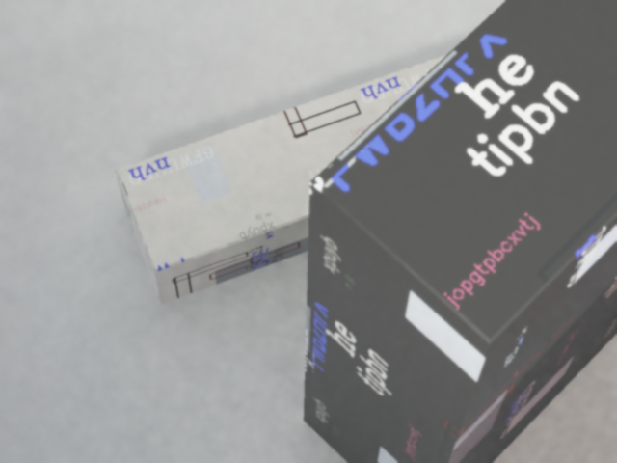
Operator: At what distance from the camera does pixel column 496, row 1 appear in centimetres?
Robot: 72.3
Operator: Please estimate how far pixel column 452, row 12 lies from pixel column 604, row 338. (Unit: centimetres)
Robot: 16.6
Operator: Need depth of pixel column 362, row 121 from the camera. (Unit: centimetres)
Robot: 65.9
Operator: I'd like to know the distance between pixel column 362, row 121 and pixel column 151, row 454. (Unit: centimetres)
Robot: 15.4
